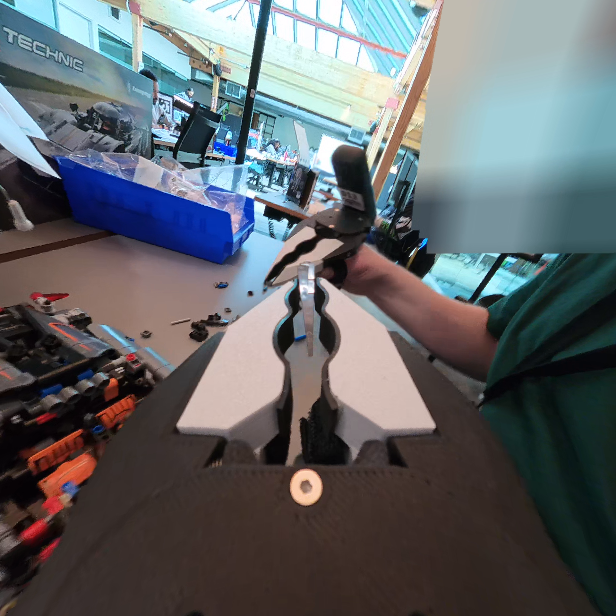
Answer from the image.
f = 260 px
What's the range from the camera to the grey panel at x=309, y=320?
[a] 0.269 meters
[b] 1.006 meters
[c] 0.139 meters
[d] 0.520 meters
[c]
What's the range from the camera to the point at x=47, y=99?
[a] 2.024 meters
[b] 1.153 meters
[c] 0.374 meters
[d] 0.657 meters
[c]
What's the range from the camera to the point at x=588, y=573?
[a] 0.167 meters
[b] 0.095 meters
[a]
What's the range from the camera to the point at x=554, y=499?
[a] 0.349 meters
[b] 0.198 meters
[b]
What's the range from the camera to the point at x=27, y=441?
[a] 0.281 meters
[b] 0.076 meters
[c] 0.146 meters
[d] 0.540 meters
[c]
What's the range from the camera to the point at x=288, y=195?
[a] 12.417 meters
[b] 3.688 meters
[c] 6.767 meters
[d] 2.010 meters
[d]
